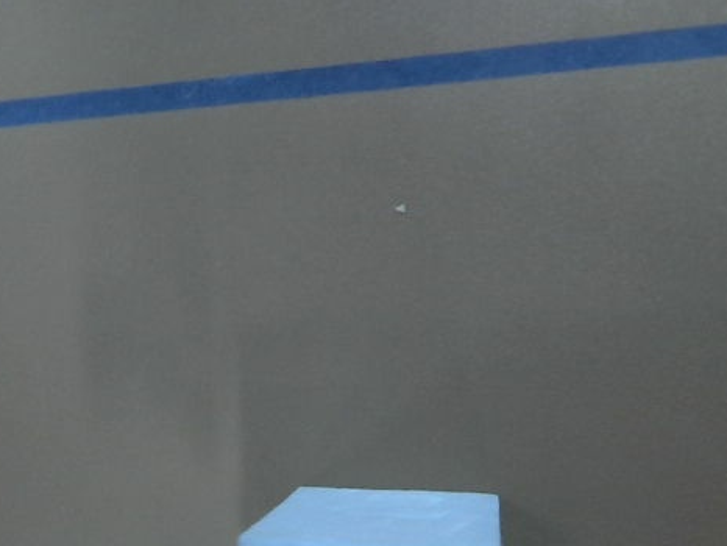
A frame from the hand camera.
please estimate depth for pixel (306, 407)
Answer: About 232 millimetres
From the camera, how far is pixel (537, 27)?
Answer: About 227 millimetres
At what distance from the camera does pixel (97, 365) appear?
Answer: About 245 millimetres
Depth to pixel (684, 345), please.
Answer: About 213 millimetres
I need the actual distance from pixel (397, 426) to pixel (684, 345), not the on-screen one.
Answer: About 89 millimetres
What's the z-distance of pixel (397, 426) from the camera?
Answer: About 226 millimetres
Camera-to-pixel (626, 415) range?
Answer: About 215 millimetres
